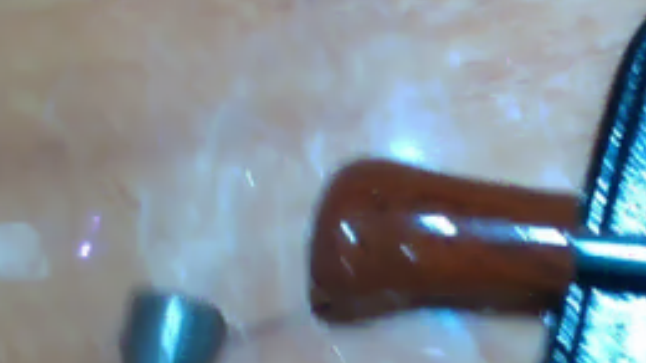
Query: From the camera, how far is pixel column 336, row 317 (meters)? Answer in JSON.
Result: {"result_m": 0.348}
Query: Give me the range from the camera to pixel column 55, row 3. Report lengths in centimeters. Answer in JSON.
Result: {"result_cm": 36.9}
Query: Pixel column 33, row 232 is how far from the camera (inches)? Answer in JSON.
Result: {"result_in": 14.0}
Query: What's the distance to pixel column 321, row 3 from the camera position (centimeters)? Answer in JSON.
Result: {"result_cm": 36.6}
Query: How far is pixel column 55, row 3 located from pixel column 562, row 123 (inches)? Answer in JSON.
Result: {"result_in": 6.5}
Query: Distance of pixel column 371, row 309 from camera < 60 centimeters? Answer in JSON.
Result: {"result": true}
